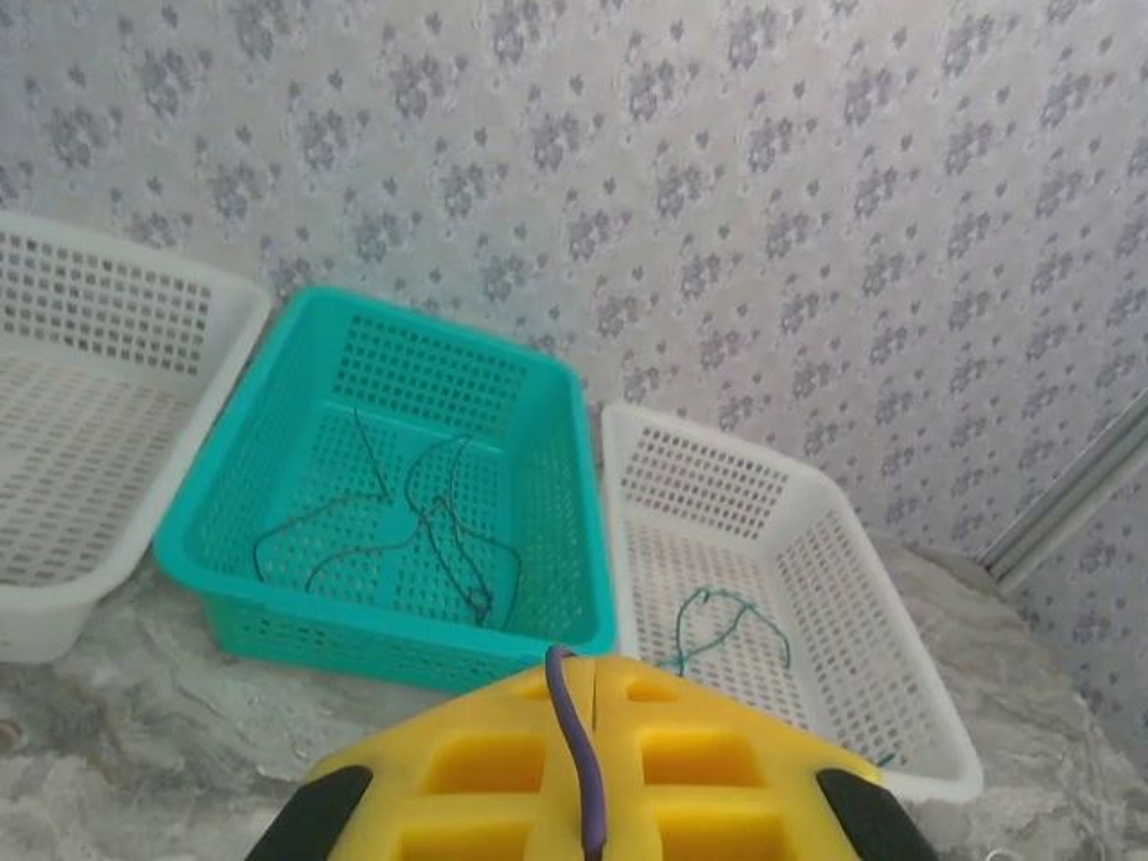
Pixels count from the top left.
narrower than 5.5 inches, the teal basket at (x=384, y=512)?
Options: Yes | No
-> No
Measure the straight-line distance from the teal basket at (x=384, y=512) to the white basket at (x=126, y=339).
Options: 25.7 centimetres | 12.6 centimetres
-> 25.7 centimetres
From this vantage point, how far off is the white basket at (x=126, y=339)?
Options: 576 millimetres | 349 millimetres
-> 576 millimetres
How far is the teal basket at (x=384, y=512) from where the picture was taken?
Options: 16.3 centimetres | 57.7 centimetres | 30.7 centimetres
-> 57.7 centimetres
